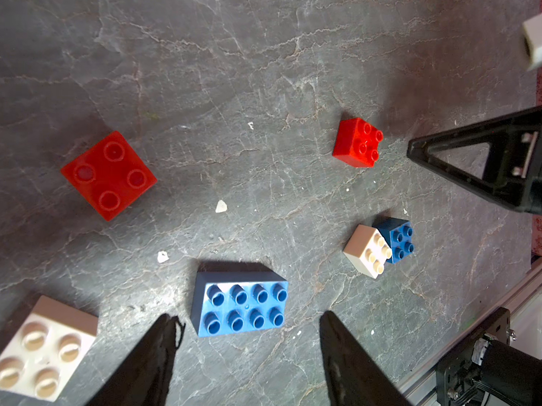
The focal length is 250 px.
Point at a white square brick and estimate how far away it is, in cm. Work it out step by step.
Pixel: (38, 361)
Edges: (15, 334), (72, 373)
Size in pixels = sqrt((72 - 15)^2 + (373 - 334)^2) = 69 px
Physical size ≈ 3.2 cm
Distance from the camera = focal length * physical size / size in pixels = 250 * 3.2 / 69 = 11.6 cm
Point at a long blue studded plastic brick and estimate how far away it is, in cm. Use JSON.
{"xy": [238, 300], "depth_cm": 16.1}
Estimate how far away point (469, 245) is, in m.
0.35
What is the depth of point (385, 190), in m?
0.26
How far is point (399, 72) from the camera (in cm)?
25.5
